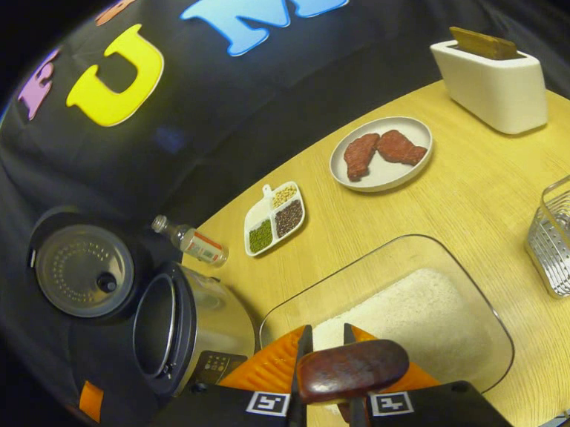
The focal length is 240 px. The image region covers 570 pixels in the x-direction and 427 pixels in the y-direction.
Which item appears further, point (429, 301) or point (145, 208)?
point (145, 208)

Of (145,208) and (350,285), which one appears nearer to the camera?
(350,285)

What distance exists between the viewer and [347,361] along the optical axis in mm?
71

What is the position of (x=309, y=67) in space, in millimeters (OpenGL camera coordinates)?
(43, 439, -515)

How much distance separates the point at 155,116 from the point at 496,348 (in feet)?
2.855

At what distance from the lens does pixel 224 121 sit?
611mm

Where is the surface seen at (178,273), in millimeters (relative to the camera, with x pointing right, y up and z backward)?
(-176, -105, -346)

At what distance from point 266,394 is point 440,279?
0.243 meters

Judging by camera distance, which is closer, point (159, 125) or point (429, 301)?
point (429, 301)

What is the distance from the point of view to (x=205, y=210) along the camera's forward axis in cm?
79.1

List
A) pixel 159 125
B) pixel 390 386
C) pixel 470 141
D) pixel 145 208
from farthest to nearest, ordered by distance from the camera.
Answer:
pixel 145 208, pixel 159 125, pixel 470 141, pixel 390 386

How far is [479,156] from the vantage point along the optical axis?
0.913ft

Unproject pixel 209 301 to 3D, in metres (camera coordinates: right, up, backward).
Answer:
(-0.115, -0.141, -0.313)

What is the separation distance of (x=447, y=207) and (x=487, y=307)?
17.4 centimetres

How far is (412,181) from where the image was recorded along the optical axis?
0.347 meters

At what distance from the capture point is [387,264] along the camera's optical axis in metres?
0.291

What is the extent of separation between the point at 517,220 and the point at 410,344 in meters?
0.224

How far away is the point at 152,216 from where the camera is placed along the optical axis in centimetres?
74.0

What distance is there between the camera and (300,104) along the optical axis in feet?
1.929

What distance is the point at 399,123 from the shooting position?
41.5cm

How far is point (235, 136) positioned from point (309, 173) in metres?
0.265

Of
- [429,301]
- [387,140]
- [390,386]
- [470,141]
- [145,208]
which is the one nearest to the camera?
[390,386]

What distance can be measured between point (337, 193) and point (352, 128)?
0.240m
